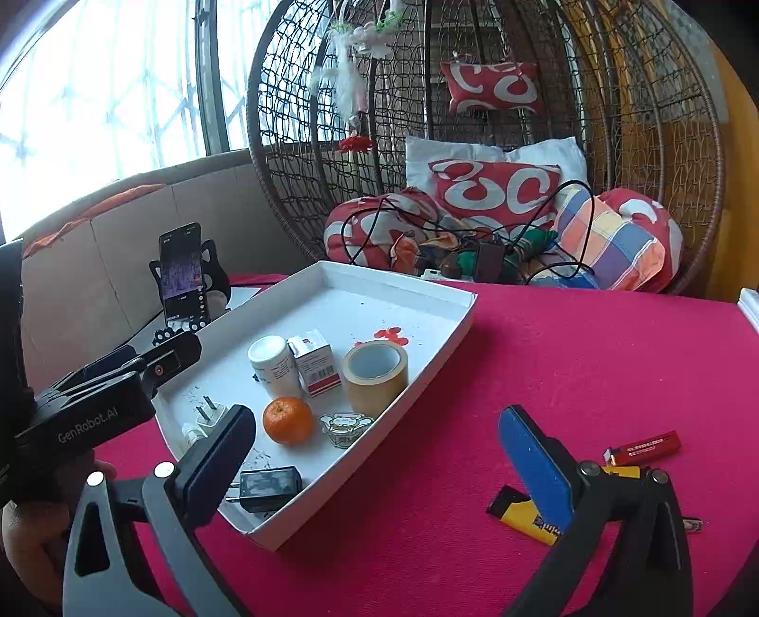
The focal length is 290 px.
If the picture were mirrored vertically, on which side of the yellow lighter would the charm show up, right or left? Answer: left
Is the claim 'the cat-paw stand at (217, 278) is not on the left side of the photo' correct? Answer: no
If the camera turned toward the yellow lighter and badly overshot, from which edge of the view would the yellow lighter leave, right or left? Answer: left
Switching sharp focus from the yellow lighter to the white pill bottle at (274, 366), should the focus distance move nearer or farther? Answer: farther
